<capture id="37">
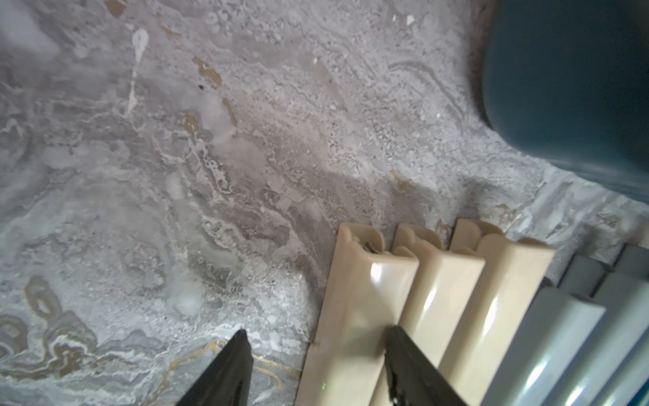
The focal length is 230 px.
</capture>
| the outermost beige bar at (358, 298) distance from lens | 8.6 cm |
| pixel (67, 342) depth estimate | 10.2 cm |
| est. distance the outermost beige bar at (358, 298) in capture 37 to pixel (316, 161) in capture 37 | 5.8 cm |
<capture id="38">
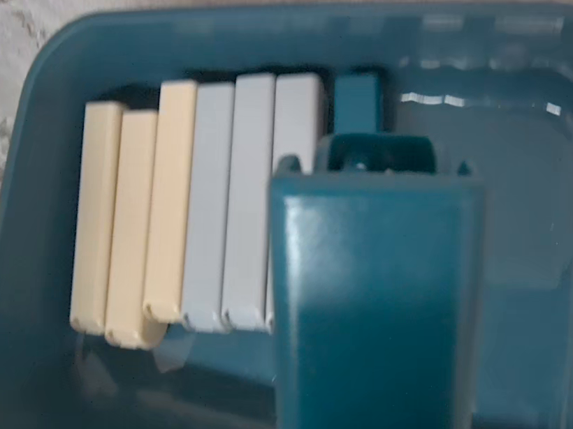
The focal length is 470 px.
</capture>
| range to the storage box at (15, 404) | 30.4 cm |
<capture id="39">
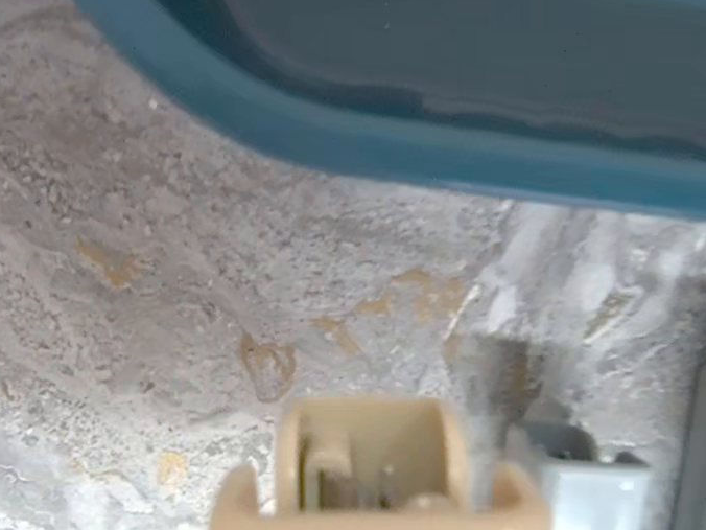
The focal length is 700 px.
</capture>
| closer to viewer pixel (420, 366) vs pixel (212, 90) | Pixel (212, 90) |
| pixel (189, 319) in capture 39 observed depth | 16.9 cm |
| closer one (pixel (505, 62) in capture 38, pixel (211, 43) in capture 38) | Pixel (505, 62) in capture 38 |
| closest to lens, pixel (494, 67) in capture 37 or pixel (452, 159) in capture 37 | Pixel (494, 67) in capture 37 |
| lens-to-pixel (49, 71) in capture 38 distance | 31.0 cm |
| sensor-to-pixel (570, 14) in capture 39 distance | 17.0 cm |
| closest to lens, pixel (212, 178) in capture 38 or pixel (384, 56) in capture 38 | Pixel (384, 56) in capture 38 |
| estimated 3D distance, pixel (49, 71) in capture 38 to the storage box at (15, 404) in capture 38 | 18.3 cm |
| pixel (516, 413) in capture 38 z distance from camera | 24.3 cm |
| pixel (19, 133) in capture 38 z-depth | 30.7 cm |
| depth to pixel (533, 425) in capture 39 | 17.5 cm |
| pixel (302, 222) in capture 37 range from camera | 11.2 cm |
